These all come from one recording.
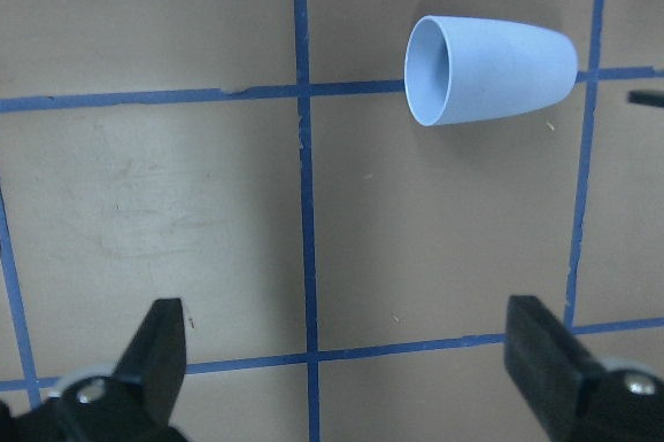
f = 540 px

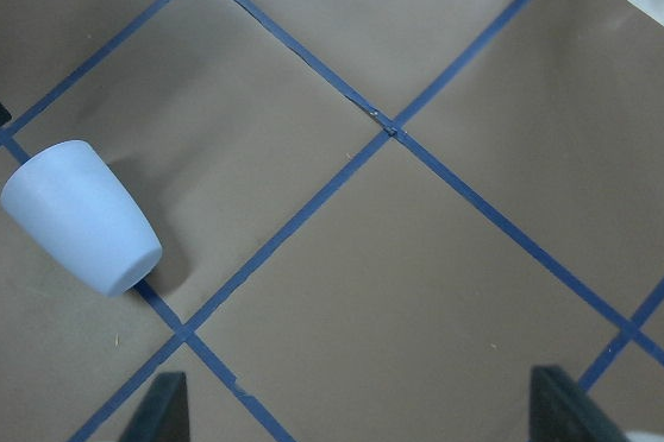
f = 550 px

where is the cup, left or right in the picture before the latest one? right
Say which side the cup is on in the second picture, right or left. left
